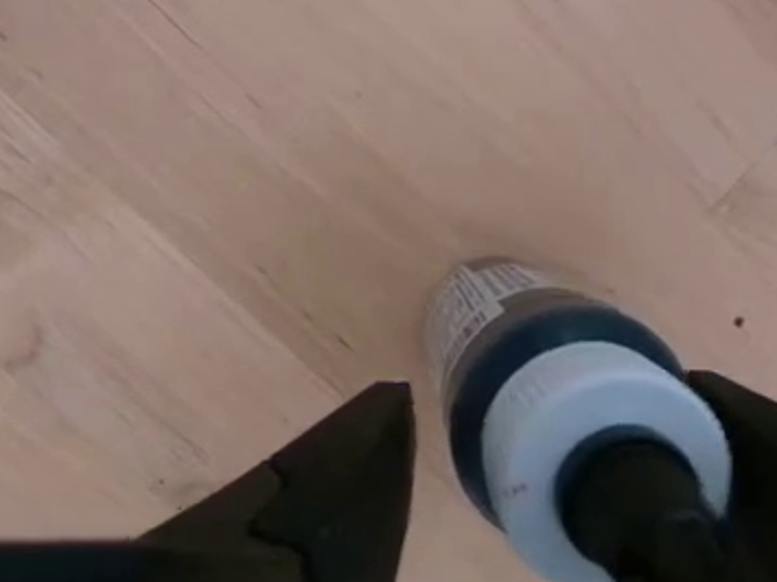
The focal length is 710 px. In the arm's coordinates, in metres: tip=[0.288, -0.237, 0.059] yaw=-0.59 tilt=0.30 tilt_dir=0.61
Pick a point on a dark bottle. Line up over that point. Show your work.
Dark bottle: at (559, 394)
Where the gripper would land: (551, 396)
Offset right in the image ≈ -0.006 m
Offset up in the image ≈ 0.008 m
Image right, in the arm's axes = (cos(yaw), sin(yaw)) = (cos(-0.59), sin(-0.59)) = (0.831, -0.556)
Image up, in the arm's axes = (-sin(yaw), cos(yaw)) = (0.556, 0.831)
Move = offset right × image right + offset up × image up = -0.006 × (0.831, -0.556) + 0.008 × (0.556, 0.831) = (-0.001, 0.010) m
New position = tip + move = (0.288, -0.237) + (-0.001, 0.010) = (0.287, -0.227) m
Length of the move = √((-0.001)² + 0.010²) = 0.010 m
Lined up already (within 0.02 m)? 0.010 < 0.02, so yes
